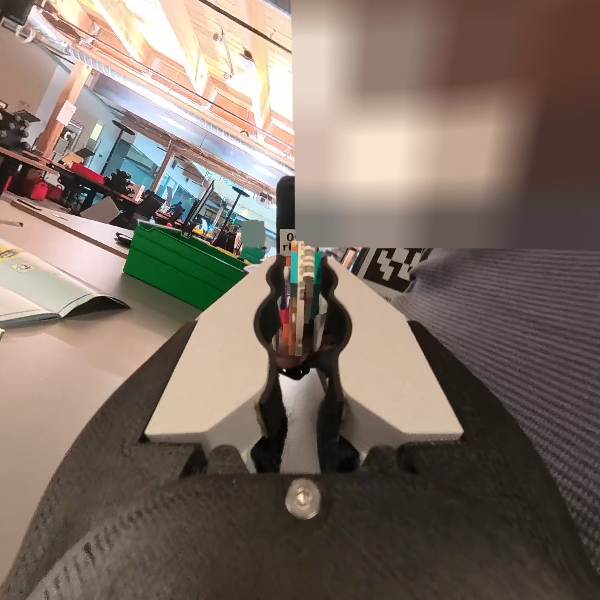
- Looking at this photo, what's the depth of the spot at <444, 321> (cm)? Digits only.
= 20.2
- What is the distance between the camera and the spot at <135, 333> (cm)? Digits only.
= 34.7
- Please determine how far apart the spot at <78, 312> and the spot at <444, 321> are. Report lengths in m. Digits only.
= 0.356
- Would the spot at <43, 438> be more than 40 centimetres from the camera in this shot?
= No
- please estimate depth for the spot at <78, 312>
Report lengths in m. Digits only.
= 0.330
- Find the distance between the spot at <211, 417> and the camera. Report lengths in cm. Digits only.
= 6.8
